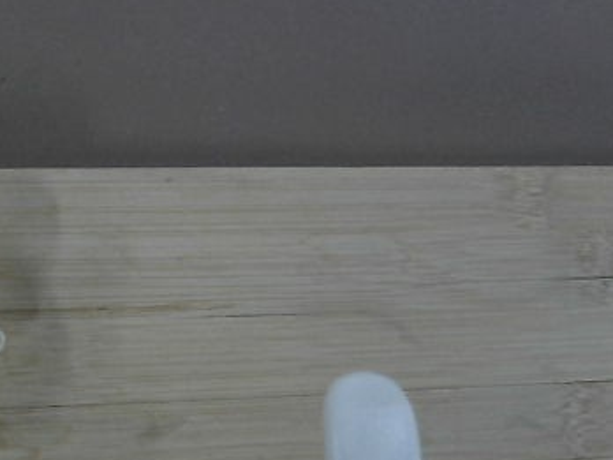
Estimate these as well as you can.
Of the spot at pixel column 490, row 51 and the spot at pixel column 113, row 386, the camera is farther from the spot at pixel column 490, row 51.
A string stretched from the spot at pixel column 488, row 367 to the spot at pixel column 377, row 409 would measure 10.1 cm.
From where the picture was taken, the spot at pixel column 92, row 20 is about 24.2 cm away.
The spot at pixel column 488, row 367 has a depth from the camera of 23.5 cm.
The 3D distance between the spot at pixel column 330, row 365 and the spot at pixel column 490, row 51 comes to 11.3 cm.
